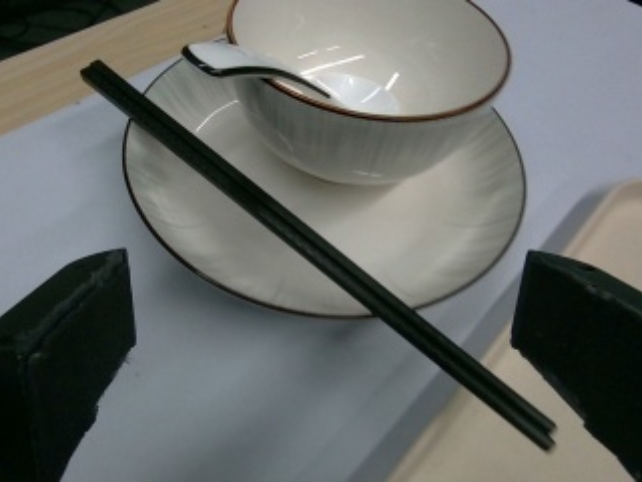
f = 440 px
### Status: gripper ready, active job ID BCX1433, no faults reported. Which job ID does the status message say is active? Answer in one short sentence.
The active job ID is BCX1433.

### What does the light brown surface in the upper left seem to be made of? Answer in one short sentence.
It seems to be made of wood.

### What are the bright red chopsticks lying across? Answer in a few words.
The chopsticks are black, not red.

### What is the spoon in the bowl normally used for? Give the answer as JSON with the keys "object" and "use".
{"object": "spoon", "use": "scooping up soup or other food to eat"}

### Compute the depth of the spot at pixel [400, 217] in camera coordinates.
~21.1 centimeters

